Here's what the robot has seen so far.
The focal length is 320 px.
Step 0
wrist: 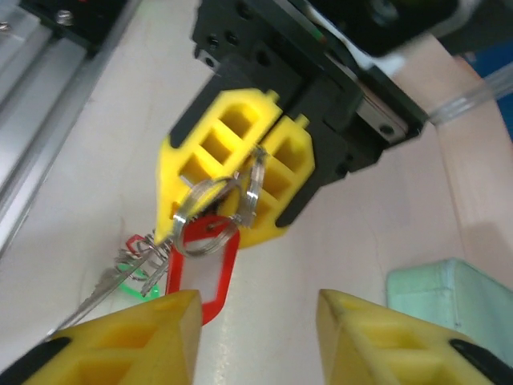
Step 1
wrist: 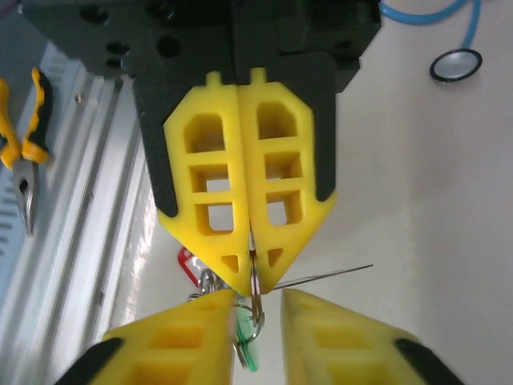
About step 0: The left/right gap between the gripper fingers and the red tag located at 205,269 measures 1.7 cm to the left.
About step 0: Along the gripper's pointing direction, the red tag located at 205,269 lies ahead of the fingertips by 0.7 cm.
